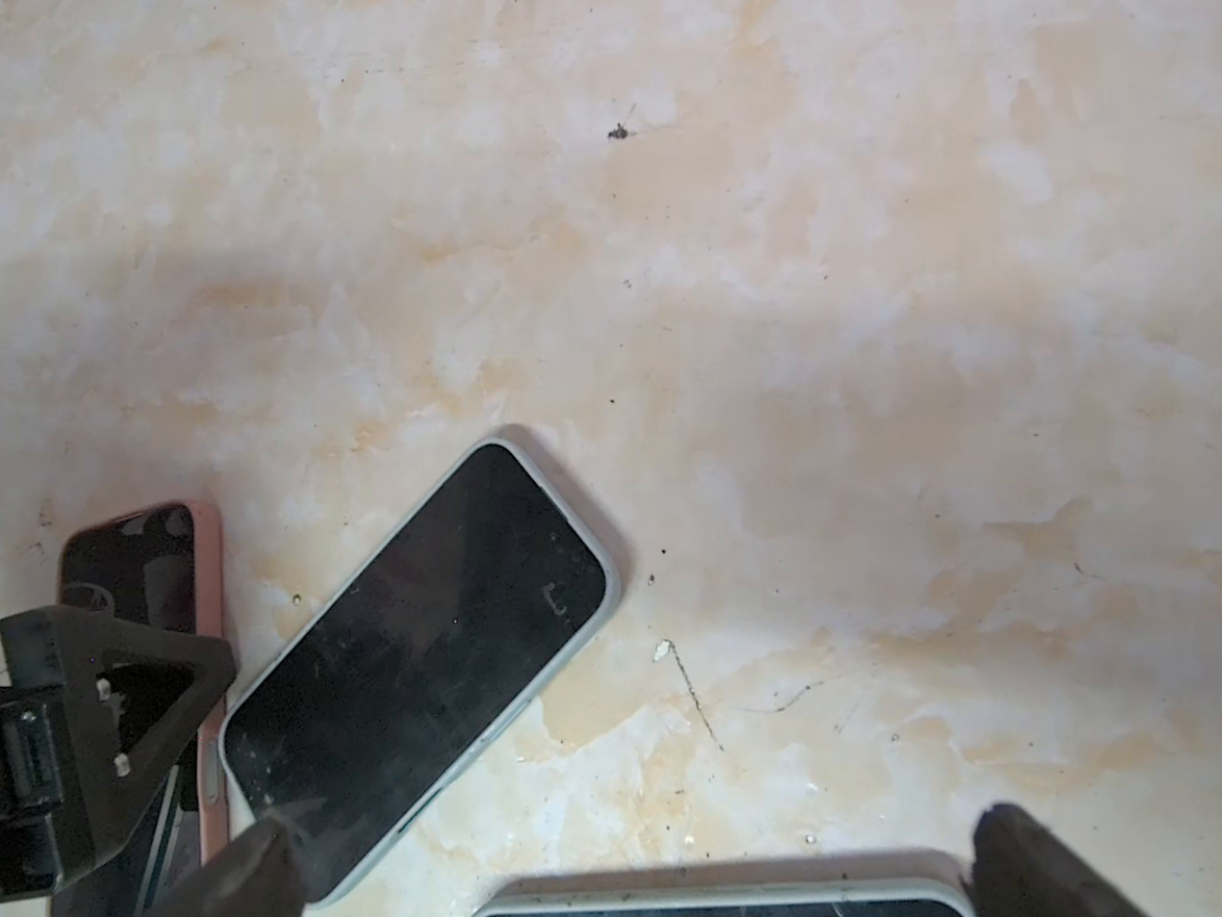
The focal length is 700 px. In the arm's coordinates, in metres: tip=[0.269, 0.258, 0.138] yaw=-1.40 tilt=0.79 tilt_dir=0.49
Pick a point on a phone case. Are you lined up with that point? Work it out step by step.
Phone case: at (610, 568)
Where the gripper would land if it went straight down: (756, 744)
Error right in the image ≈ -0.042 m
Error up in the image ≈ 0.050 m
Image right, in the arm's axes = (cos(yaw), sin(yaw)) = (cos(-1.40), sin(-1.40)) = (0.170, -0.985)
Image up, in the arm's axes = (-sin(yaw), cos(yaw)) = (0.985, 0.170)
Move = error right * image right + error up * image up = -0.042 * (0.170, -0.985) + 0.050 * (0.985, 0.170) = (0.042, 0.050) m
Target = tip + move = (0.269, 0.258) + (0.042, 0.050) = (0.311, 0.308) m
Distance to move = sqrt(0.042^2 + 0.050^2) = 0.065 m
Lined up (within 0.02 m)? 0.065 >= 0.02, so no
